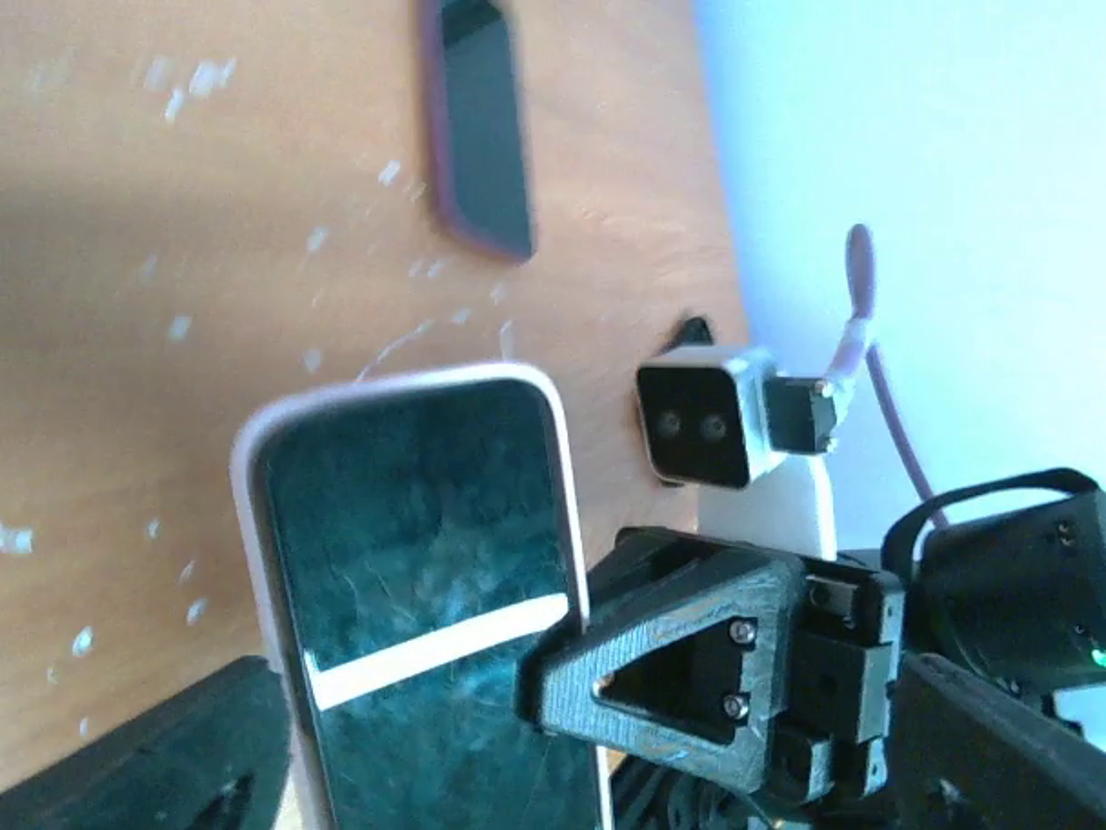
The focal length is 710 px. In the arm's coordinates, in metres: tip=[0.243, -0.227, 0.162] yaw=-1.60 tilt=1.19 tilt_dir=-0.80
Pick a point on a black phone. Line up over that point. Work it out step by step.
Black phone: pixel (410, 517)
Going straight down, the gripper lands at: (34, 678)
Error right in the image: about 0.020 m
Error up in the image: about 0.033 m
Image right, in the arm's axes = (cos(yaw), sin(yaw)) = (cos(-1.60), sin(-1.60)) = (-0.029, -1.000)
Image up, in the arm's axes = (-sin(yaw), cos(yaw)) = (1.000, -0.029)
Move = error right * image right + error up * image up = 0.020 * (-0.029, -1.000) + 0.033 * (1.000, -0.029) = (0.032, -0.021) m
Goal = tip + move = (0.243, -0.227) + (0.032, -0.021) = (0.275, -0.248) m
Distance to move = sqrt(0.032^2 + (-0.021)^2) = 0.038 m
Lined up before moving (within 0.02 m)? 0.038 >= 0.02, so no
